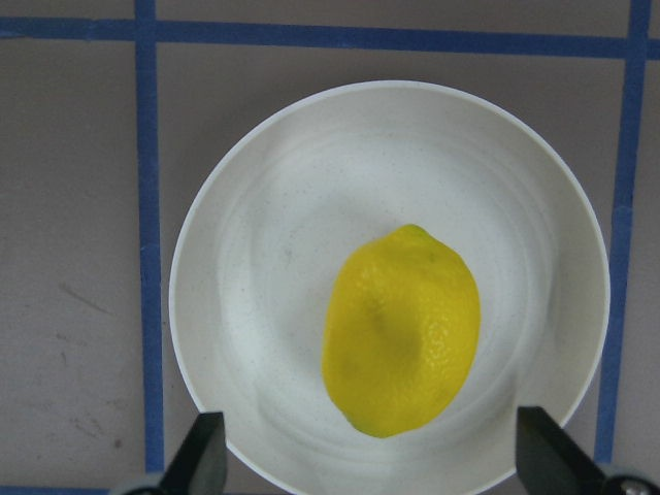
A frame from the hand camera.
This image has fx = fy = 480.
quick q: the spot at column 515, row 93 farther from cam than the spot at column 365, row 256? Yes
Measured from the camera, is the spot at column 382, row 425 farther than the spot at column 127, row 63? No
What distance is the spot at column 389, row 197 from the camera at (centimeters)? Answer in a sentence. The depth of the spot at column 389, row 197 is 23.2 centimetres.
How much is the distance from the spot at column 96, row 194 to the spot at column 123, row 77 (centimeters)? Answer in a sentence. The segment joining the spot at column 96, row 194 and the spot at column 123, row 77 has a length of 5.7 centimetres.
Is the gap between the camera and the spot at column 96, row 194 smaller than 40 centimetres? Yes
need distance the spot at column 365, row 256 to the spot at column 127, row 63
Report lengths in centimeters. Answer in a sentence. The vector from the spot at column 365, row 256 to the spot at column 127, row 63 has a length of 14.7 centimetres.
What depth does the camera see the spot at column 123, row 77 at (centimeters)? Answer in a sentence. The scene depth at the spot at column 123, row 77 is 22.7 centimetres.
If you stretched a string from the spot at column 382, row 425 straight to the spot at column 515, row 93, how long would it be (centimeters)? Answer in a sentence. From the spot at column 382, row 425 to the spot at column 515, row 93 it is 16.4 centimetres.
